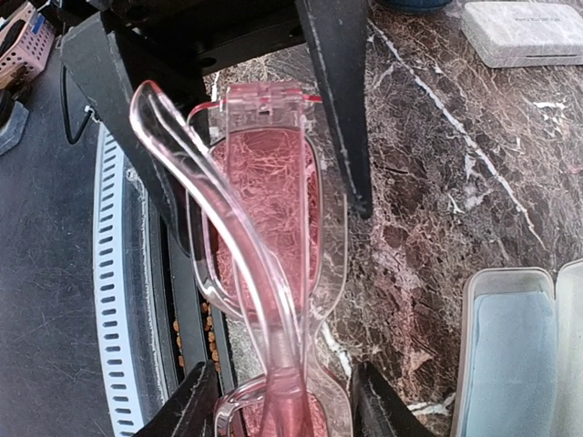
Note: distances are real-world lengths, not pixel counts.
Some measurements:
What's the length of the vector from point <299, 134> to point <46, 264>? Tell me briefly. 32.7 centimetres or so.
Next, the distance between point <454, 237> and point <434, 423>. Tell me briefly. Roughly 12.9 centimetres.
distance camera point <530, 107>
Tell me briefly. 20.4 centimetres from the camera.
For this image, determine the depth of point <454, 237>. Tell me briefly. Estimated at 19.4 centimetres.
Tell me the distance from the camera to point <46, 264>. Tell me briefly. It's 26.7 centimetres away.
